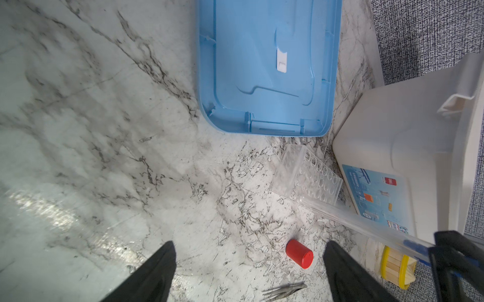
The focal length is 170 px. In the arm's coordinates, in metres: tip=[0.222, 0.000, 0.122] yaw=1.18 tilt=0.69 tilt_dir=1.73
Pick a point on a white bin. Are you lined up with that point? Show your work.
White bin: pixel (392, 131)
Spot straight below the gripper: (186, 192)
Error right in the image: about 0.290 m
Error up in the image: about 0.065 m
Image right, in the arm's axes = (cos(yaw), sin(yaw)) = (cos(1.18), sin(1.18)) = (0.381, 0.925)
Image up, in the arm's axes = (-sin(yaw), cos(yaw)) = (-0.925, 0.381)
Move = error right * image right + error up * image up = 0.290 * (0.381, 0.925) + 0.065 * (-0.925, 0.381) = (0.050, 0.293) m
Goal = tip + move = (0.222, 0.000) + (0.050, 0.293) = (0.272, 0.293) m
Distance to move = sqrt(0.050^2 + 0.293^2) = 0.297 m
Lined up (within 0.02 m)? 0.297 >= 0.02, so no
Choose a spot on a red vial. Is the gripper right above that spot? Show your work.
Red vial: pixel (300, 253)
Spot straight below the gripper: (186, 192)
Error right in the image: about 0.166 m
Error up in the image: about -0.120 m
Image right, in the arm's axes = (cos(yaw), sin(yaw)) = (cos(1.18), sin(1.18)) = (0.381, 0.925)
Image up, in the arm's axes = (-sin(yaw), cos(yaw)) = (-0.925, 0.381)
Move = error right * image right + error up * image up = 0.166 * (0.381, 0.925) + (-0.120) * (-0.925, 0.381) = (0.174, 0.108) m
Goal = tip + move = (0.222, 0.000) + (0.174, 0.108) = (0.396, 0.108) m
Distance to move = sqrt(0.174^2 + 0.108^2) = 0.205 m
Lined up (within 0.02 m)? 0.205 >= 0.02, so no
